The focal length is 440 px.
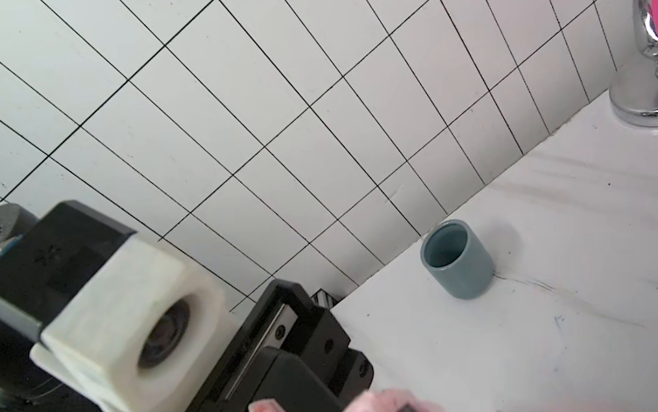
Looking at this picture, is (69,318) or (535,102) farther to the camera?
(535,102)

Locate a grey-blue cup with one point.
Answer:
(455, 258)

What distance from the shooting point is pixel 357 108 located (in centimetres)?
61.9

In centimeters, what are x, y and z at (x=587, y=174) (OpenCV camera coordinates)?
(35.4, -4.0, 54.9)

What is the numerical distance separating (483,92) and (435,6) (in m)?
0.148

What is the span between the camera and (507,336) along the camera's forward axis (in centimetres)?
49.7

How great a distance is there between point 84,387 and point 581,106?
2.530ft

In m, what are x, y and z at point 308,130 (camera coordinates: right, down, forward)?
(-0.024, -0.100, 0.623)

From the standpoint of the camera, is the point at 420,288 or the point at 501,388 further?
the point at 420,288

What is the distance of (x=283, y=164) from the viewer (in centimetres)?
64.2

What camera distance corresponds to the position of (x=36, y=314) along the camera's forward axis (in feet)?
0.358

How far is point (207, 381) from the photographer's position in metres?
0.174

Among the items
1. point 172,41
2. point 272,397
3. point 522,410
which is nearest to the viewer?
point 272,397

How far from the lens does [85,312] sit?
0.108 metres

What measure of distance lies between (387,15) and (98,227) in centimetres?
52.1

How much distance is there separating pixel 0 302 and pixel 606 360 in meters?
0.478

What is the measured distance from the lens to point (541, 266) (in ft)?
1.701

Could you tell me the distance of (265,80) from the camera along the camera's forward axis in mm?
580
